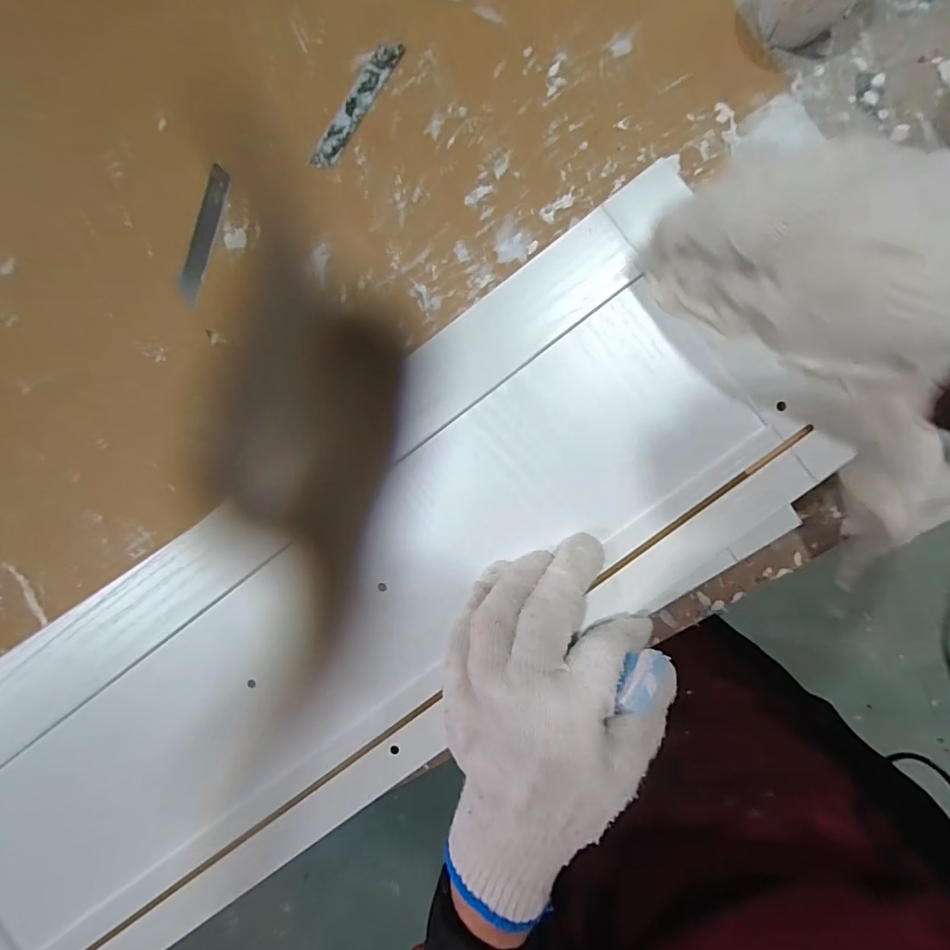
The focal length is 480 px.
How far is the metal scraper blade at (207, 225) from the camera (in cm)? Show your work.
Edge pixels: (223, 168), (186, 299)
Actual size ≈ 9.7 cm
Size in pixels = √((223 - 186)² + (299 - 168)²) = 136 px
Distance = focal length · actual size / size in pixels = 480 · 9.7 / 136 = 34.2 cm
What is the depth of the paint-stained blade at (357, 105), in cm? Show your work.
Edge pixels: (392, 44), (316, 167)
Actual size ≈ 9.9 cm
Size in pixels = √((392 - 316)² + (167 - 44)²) = 145 px
Distance = focal length · actual size / size in pixels = 480 · 9.9 / 145 = 32.8 cm
